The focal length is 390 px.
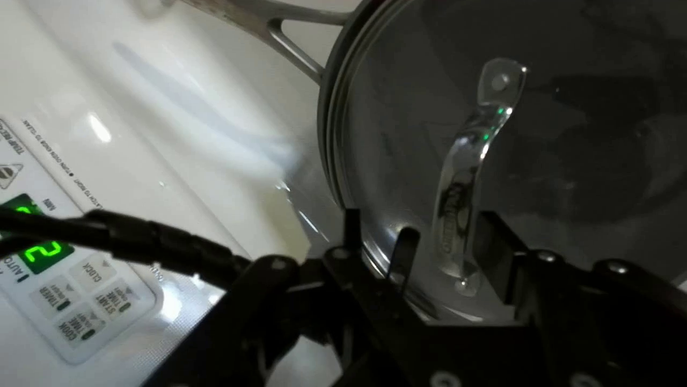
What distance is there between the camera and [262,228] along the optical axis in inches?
13.42

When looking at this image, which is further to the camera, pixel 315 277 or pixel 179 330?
pixel 179 330

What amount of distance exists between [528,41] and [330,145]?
11.6 cm

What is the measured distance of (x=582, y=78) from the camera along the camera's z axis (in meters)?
0.17

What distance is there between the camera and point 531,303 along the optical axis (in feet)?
0.33

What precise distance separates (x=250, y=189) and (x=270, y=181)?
0.76 inches

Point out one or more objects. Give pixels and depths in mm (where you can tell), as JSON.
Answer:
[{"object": "black cable", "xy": [161, 241]}, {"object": "lid", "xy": [601, 231]}, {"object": "arched handle", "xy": [467, 178], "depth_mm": 158}, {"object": "pan", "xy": [323, 118], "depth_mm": 230}]

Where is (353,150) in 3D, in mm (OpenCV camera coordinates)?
(5, -28, 242)

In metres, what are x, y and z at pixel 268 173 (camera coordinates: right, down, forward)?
(-0.071, -0.020, 0.360)

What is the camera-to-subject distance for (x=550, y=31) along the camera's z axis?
0.559 feet

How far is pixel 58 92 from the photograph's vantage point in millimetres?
252

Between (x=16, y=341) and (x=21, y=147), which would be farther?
(x=21, y=147)

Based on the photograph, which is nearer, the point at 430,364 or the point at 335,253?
the point at 430,364

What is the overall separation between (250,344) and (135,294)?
17.0 cm

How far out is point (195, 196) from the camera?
0.874 feet

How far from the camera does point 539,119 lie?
19.0 centimetres

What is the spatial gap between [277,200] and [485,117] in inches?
9.07

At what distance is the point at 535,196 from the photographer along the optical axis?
0.21 meters
